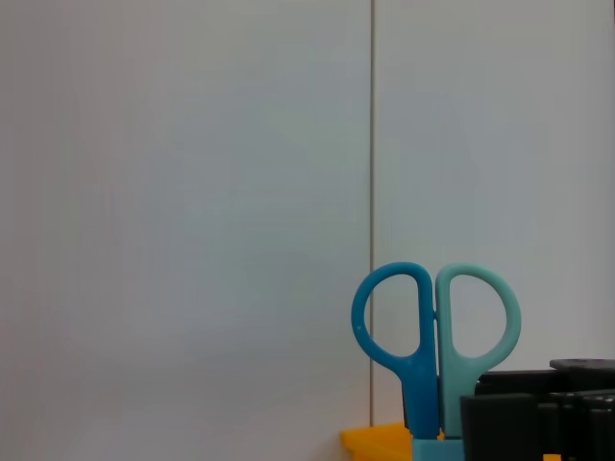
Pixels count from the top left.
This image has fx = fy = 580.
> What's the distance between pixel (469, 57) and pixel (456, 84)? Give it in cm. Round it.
~4 cm
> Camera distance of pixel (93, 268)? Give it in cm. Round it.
~38 cm
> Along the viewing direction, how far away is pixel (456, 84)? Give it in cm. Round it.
~58 cm
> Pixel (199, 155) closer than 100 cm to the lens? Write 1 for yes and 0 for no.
1
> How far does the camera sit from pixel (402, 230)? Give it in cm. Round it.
~53 cm
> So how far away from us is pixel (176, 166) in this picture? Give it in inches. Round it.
~16 in
